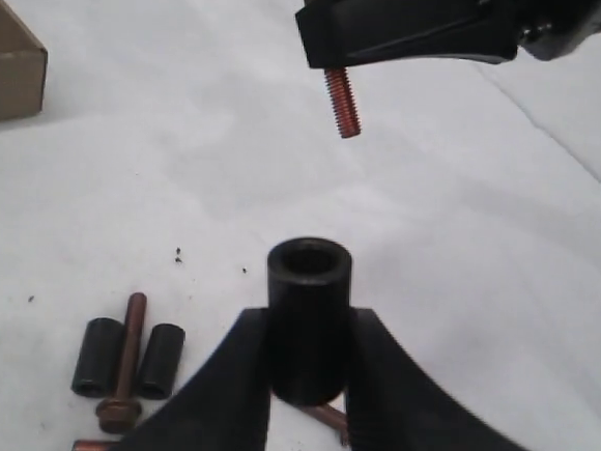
Along the viewing direction, how far away is the point at 499,174, in cm?
About 53 cm from the camera.
distance camera the point at 450,280
Give it in cm.
Roughly 39 cm.
For my depth test, please say which of the point at 87,167 and the point at 178,387 is the farther object.
The point at 87,167, by depth.
Depth-wise, the point at 69,83 or the point at 519,281: which comes first?
The point at 69,83.
What's the camera's distance to the point at 165,136, in cm?
Depth: 37 cm.
Determine the distance from the point at 165,136 to the point at 499,174. Give it in cm.
35 cm or so.
